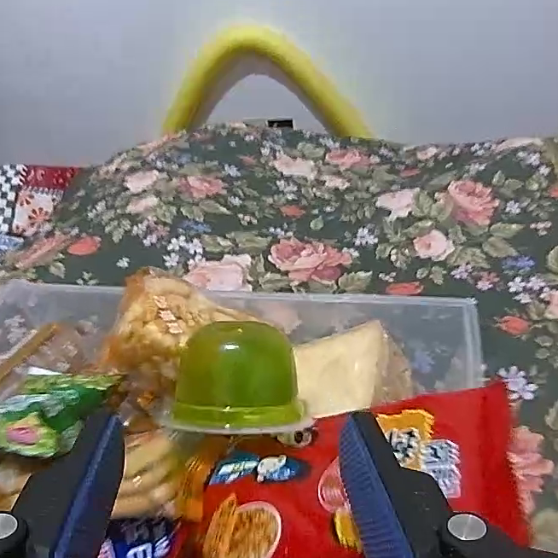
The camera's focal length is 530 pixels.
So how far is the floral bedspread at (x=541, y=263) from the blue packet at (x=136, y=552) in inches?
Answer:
13.6
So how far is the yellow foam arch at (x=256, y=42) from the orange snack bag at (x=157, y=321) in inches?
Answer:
46.7
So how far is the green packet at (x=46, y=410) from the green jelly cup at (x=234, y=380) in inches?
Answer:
2.9
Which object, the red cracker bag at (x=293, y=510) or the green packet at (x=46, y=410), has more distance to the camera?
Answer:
green packet
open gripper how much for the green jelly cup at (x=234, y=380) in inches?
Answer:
1.8
